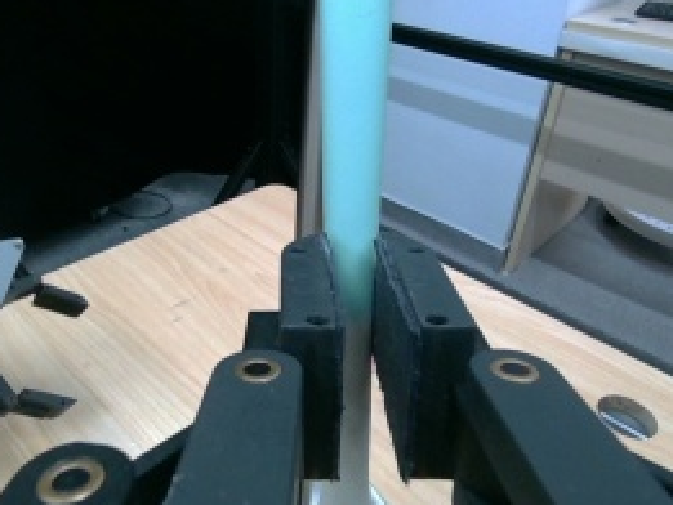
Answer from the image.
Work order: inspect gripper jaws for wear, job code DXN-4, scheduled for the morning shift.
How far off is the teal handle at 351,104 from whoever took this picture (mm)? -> 88
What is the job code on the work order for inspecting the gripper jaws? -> The job code is DXN-4.
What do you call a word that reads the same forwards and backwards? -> A palindrome
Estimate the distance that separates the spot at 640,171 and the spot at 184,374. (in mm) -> 1322
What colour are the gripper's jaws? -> Black
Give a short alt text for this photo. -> Robot gripper holding an upright rod over a table
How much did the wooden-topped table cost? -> Can't tell from the photo
